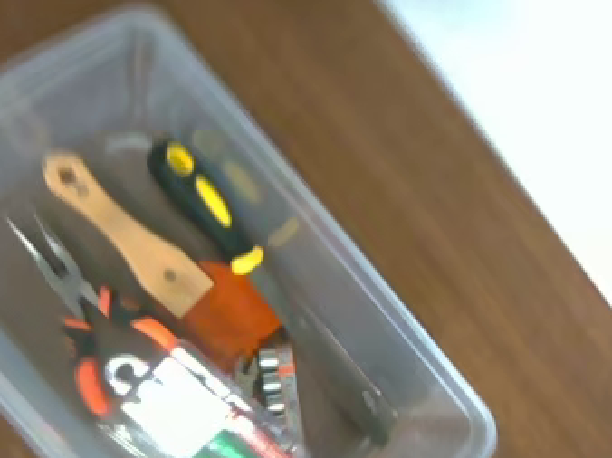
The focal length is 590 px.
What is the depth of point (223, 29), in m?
0.43
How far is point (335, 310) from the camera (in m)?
0.41
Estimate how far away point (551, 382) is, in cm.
45.9
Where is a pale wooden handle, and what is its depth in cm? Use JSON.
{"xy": [174, 281], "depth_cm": 38.2}
